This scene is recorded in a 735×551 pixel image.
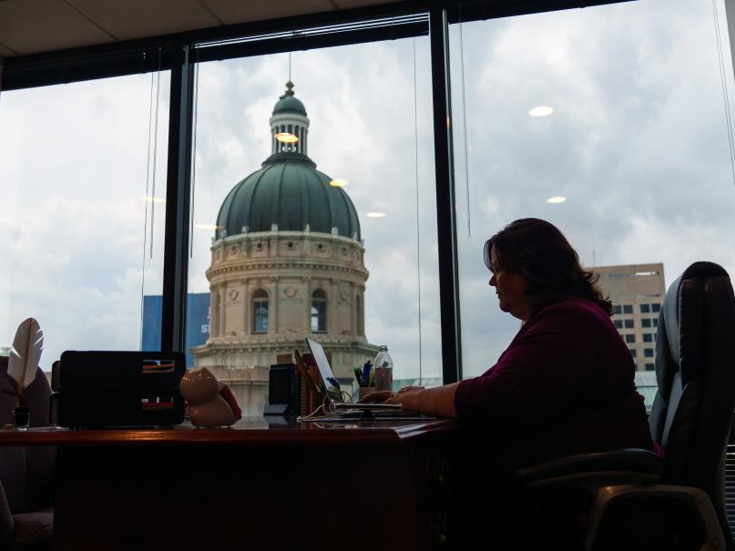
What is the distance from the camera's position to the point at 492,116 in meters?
3.68

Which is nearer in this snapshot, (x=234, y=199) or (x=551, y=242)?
(x=551, y=242)

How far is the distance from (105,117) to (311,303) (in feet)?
6.55

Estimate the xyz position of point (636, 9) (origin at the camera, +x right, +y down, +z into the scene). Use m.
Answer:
(1.31, -1.29, 3.62)

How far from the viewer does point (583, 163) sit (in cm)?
355

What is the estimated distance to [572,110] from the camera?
3.61 meters

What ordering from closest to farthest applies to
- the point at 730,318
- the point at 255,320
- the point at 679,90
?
the point at 730,318 < the point at 679,90 < the point at 255,320

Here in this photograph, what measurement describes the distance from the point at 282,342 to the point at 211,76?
108 inches

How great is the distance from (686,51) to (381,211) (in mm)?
1650

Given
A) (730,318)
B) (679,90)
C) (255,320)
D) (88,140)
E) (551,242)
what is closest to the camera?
(730,318)

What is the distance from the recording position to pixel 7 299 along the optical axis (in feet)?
13.8

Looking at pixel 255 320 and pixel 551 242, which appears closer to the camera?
pixel 551 242

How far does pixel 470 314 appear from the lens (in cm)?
356

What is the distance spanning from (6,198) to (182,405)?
3.22 m

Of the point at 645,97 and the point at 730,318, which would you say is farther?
the point at 645,97

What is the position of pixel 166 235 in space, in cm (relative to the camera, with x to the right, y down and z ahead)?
(-108, -21, 391)

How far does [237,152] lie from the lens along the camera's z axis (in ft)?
14.0

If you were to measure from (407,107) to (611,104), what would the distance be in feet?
3.32

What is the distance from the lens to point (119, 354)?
62.2 inches

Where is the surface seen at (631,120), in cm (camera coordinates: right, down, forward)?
(125, -74, 353)

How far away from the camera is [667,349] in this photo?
1826 mm

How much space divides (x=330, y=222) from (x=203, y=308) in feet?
3.17

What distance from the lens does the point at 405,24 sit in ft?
12.7
